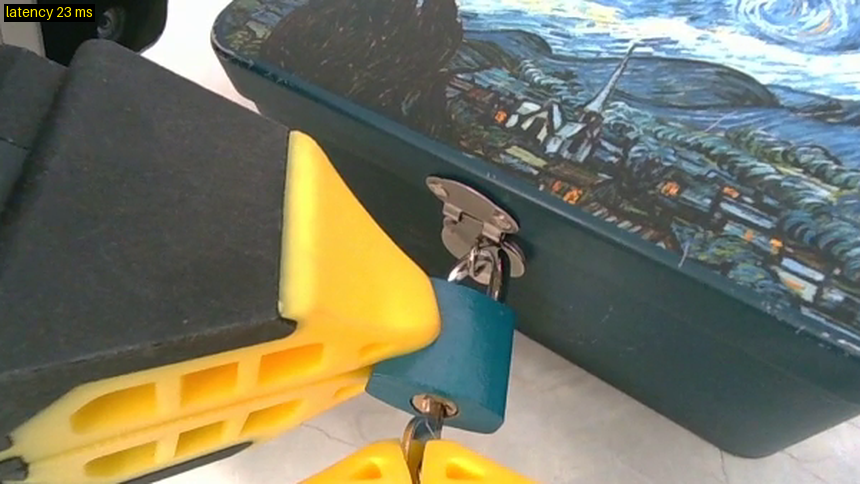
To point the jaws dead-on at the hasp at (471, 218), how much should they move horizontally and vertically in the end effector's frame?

right: 1.2 centimetres and up: 2.6 centimetres

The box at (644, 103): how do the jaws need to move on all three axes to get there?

right: 4.7 centimetres, up: 5.1 centimetres and forward: 5.0 centimetres

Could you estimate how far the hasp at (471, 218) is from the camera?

12.6 centimetres

